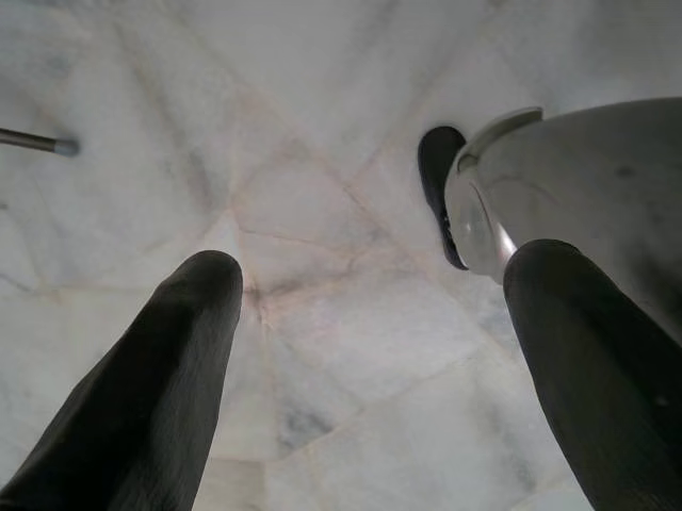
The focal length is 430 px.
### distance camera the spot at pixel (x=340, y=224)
roughly 60.0 centimetres

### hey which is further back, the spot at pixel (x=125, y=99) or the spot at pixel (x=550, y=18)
the spot at pixel (x=125, y=99)

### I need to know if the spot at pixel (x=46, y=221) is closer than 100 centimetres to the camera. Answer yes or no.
yes

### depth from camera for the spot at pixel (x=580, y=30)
roughly 49.9 centimetres

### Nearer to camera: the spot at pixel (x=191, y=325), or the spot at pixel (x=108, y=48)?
the spot at pixel (x=191, y=325)

